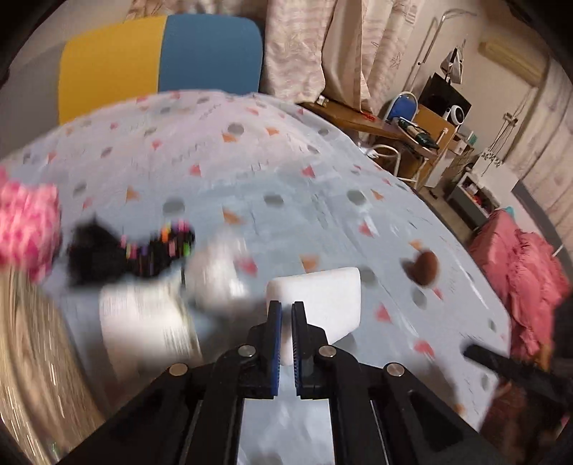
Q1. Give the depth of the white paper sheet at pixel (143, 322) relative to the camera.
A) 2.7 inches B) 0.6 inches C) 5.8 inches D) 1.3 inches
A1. C)

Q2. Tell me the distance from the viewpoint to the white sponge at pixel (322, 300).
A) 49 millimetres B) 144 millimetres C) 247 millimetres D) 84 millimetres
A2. B)

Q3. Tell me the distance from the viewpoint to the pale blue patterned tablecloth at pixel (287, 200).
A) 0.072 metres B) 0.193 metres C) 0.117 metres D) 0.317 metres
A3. D)

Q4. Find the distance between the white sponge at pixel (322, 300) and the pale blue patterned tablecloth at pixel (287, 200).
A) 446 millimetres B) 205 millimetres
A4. B)

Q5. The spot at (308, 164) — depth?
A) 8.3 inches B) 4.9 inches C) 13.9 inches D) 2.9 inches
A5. C)

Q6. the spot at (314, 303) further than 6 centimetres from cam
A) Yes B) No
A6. A)

